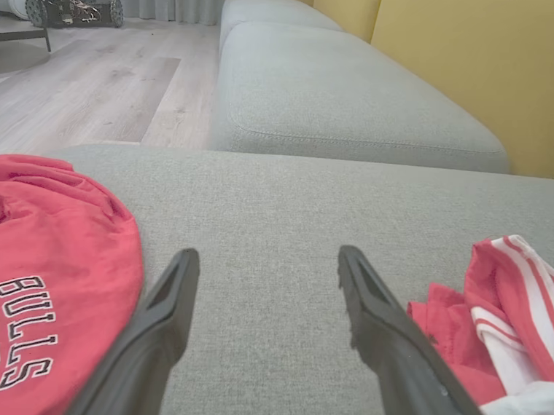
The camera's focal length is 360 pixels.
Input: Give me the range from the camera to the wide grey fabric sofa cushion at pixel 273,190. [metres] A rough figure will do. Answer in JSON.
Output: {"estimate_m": 0.37}
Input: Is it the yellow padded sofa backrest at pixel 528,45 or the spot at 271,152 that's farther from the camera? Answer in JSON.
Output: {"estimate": "yellow padded sofa backrest at pixel 528,45"}
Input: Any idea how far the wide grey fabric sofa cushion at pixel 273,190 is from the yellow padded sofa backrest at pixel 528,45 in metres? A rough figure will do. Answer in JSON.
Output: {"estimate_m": 0.70}
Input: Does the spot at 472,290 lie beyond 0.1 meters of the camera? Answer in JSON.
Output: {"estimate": true}
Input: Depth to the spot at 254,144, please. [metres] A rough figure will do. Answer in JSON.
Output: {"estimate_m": 0.61}
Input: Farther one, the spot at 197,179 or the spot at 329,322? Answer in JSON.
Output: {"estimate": "spot at 197,179"}
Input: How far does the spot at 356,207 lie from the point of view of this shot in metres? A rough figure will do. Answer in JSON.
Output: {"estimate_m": 0.35}
